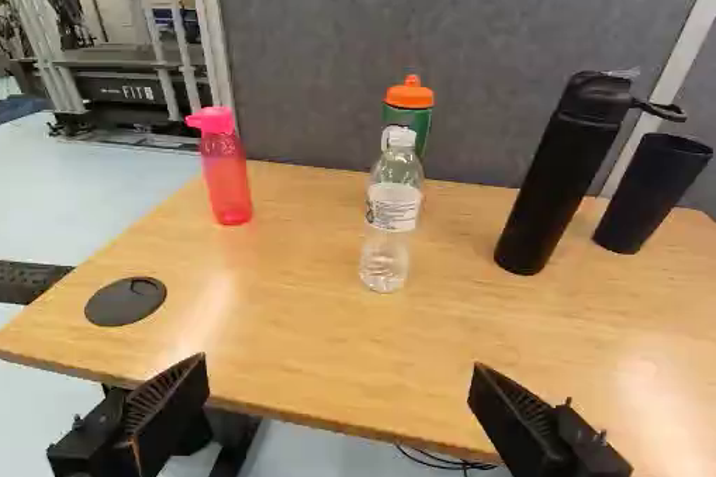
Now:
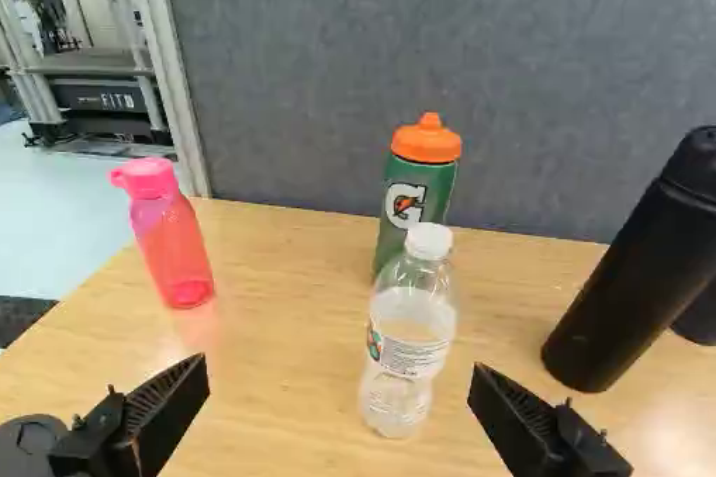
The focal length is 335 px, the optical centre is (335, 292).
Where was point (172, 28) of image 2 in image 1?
[219, 19]
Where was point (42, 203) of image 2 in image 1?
[69, 186]
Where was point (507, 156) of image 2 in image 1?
[480, 121]
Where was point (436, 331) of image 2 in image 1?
[408, 195]
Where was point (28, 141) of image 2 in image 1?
[53, 130]
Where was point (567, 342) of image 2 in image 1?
[508, 237]
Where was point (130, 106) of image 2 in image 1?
[149, 97]
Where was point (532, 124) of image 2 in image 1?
[498, 94]
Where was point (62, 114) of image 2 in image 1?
[85, 105]
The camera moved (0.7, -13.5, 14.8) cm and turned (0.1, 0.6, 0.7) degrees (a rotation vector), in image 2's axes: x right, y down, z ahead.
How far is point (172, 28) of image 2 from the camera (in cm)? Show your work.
In image 1: (219, 19)
Lens distortion: small
Without the rotation = (219, 19) rotated by (-0.1, -0.6, -0.7) degrees = (212, 20)
Shift in x = 212 − 172 = 40 px
Pixels from centre = 212 − 335 = -123 px
Depth = (focal length × move right − pixels from centre × move ahead) ÷ shift = (335 × 0.7 − (-123) × 14.8) ÷ 40 = (234.5 − (-1820.4)) ÷ 40 = 2054.9 ÷ 40 = 51.4 cm
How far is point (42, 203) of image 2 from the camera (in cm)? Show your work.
In image 1: (69, 186)
Lens distortion: small
Without the rotation = (69, 186) rotated by (-0.1, -0.6, -0.7) degrees = (62, 189)
Shift in x = 62 − 42 = 20 px
Pixels from centre = 62 − 335 = -273 px
Depth = (focal length × move right − pixels from centre × move ahead) ÷ shift = (335 × 0.7 − (-273) × 14.8) ÷ 20 = (234.5 − (-4040.4)) ÷ 20 = 4274.9 ÷ 20 = 213.7 cm
